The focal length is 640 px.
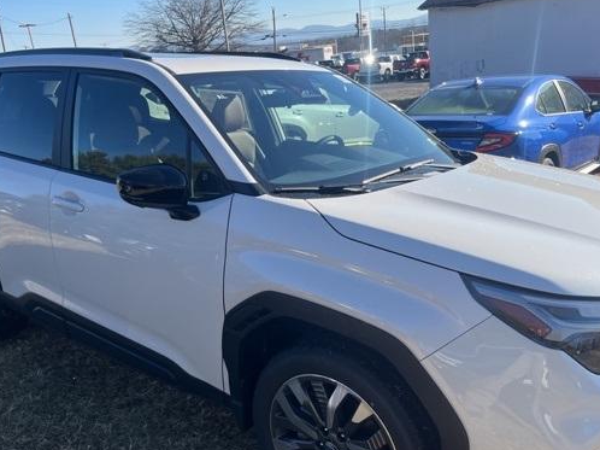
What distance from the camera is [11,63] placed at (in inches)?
150

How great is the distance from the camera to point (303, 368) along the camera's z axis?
232 cm

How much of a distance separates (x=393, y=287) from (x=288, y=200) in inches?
23.0

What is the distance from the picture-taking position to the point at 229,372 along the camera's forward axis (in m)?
2.60

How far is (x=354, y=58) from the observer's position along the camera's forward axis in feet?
181

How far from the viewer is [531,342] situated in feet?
6.08

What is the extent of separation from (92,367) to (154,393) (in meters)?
0.57

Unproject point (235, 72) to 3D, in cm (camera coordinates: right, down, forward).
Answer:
(-32, -75, 316)

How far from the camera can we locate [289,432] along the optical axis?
2545mm

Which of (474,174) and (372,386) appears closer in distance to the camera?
(372,386)

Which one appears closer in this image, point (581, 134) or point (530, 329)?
point (530, 329)

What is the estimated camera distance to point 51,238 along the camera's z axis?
3.23 meters

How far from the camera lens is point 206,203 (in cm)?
255

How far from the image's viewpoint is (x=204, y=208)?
2.55 metres

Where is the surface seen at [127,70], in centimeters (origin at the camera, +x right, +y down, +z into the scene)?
(-81, -72, 300)

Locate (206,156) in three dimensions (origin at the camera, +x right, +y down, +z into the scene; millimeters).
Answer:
(-380, -280, 2611)

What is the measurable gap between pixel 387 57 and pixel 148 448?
5154cm

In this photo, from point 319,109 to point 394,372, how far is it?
5.57 ft

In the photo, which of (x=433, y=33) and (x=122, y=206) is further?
(x=433, y=33)

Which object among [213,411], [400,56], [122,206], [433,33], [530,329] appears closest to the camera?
[530,329]

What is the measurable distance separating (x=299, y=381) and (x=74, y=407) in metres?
1.68

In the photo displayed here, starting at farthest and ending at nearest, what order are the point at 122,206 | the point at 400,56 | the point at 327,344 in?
the point at 400,56, the point at 122,206, the point at 327,344

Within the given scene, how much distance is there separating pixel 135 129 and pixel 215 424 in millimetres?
1534
